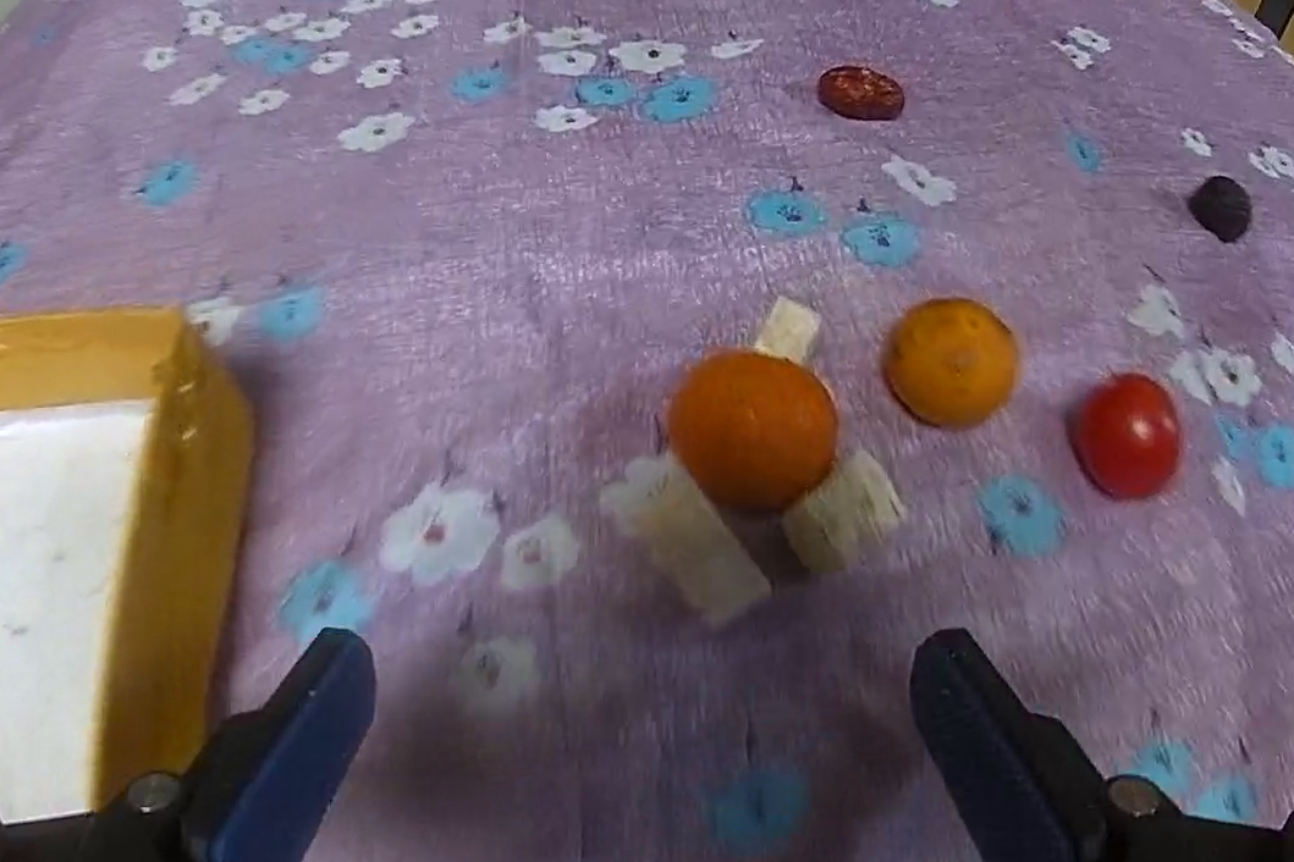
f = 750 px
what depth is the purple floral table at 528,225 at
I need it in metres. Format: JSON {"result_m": 0.205}
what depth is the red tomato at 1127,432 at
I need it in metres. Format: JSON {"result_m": 0.149}
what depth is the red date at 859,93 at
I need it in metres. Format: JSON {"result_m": 0.225}
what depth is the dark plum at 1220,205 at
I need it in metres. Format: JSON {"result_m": 0.208}
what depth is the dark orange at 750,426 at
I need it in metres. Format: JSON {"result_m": 0.141}
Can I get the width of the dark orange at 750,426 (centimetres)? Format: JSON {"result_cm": 3.2}
